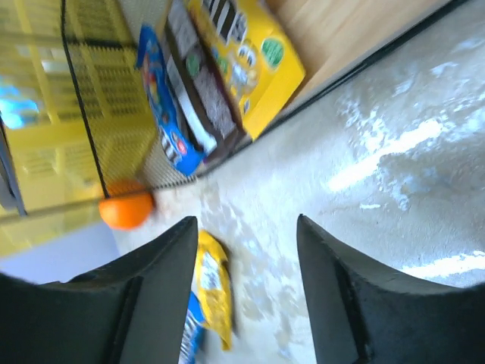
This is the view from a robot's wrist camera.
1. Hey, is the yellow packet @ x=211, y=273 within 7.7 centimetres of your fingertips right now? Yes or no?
No
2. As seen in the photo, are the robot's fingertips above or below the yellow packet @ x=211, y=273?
Above
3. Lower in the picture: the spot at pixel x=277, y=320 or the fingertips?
The spot at pixel x=277, y=320
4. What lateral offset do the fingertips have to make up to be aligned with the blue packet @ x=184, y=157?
Left by 6 centimetres
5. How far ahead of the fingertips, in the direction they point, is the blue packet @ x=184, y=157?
Approx. 11 centimetres
